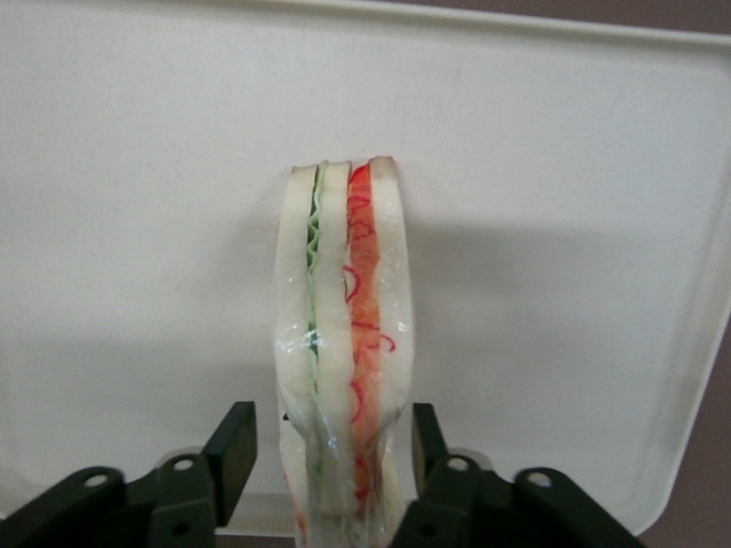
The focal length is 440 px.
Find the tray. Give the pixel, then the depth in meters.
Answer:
(138,172), 0.198 meters

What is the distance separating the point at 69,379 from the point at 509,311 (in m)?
0.228

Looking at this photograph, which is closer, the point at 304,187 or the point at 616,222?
the point at 304,187

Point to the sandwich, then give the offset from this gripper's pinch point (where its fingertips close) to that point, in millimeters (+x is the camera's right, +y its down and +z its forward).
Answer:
(343, 344), offset (4, -31, -14)

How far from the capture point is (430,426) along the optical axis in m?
0.136

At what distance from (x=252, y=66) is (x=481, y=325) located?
0.527 feet

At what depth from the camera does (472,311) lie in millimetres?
223

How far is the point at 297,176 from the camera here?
0.193m

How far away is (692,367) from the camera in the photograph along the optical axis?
23.6 cm

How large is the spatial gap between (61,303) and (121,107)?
9.9cm

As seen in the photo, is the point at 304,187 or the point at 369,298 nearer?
the point at 369,298

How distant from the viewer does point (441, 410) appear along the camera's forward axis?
238mm

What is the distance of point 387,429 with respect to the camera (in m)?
0.143

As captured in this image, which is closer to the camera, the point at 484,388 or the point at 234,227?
the point at 234,227

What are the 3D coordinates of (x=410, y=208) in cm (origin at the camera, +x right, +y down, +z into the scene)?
(2.0, -3.3, 20.7)

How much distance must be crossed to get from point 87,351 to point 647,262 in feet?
0.930

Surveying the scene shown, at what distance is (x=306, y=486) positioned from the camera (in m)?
0.141

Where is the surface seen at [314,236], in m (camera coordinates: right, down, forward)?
(-0.021, -0.017, 0.171)

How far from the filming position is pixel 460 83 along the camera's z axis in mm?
192
